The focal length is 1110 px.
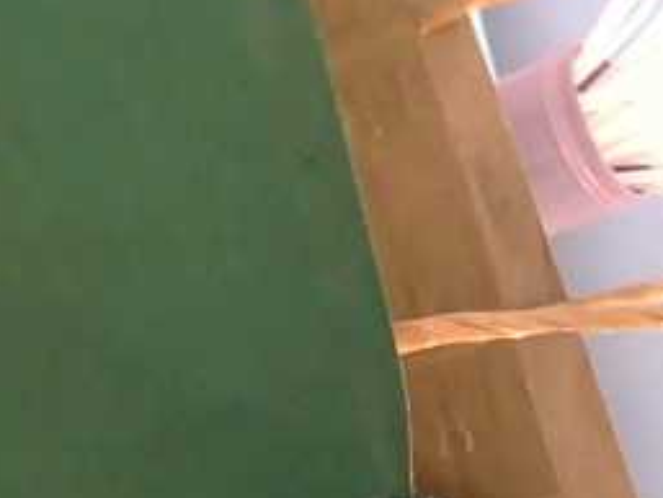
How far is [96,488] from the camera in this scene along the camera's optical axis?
17.3cm

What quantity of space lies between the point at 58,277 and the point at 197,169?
0.029 meters

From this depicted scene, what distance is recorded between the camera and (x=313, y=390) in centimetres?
16.3

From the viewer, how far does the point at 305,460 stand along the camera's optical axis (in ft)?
0.531

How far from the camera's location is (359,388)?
161 millimetres

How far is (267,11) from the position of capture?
0.572 feet

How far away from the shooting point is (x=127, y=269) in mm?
176

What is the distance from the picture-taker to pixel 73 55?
18.4 centimetres

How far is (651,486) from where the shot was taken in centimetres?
91.2

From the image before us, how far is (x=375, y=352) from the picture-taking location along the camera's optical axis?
160mm

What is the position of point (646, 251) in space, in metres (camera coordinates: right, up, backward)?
(0.272, -0.003, -0.947)

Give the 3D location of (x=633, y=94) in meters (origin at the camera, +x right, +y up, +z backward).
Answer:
(0.187, 0.094, -0.689)

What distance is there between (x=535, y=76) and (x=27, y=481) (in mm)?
553

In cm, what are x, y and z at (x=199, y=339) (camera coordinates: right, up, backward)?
(-2.0, -1.4, -17.1)
